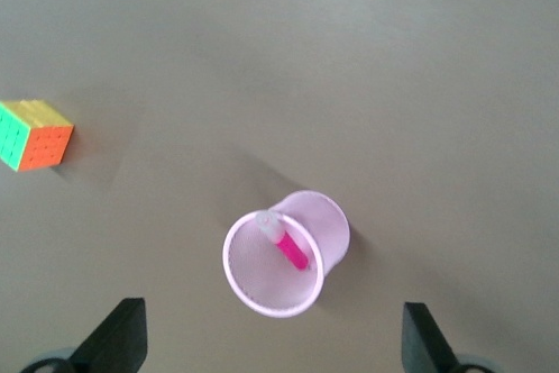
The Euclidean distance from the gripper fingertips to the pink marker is 0.183 m.
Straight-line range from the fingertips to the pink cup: 0.236 m.
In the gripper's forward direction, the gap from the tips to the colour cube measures 0.324 m.
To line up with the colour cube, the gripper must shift left.
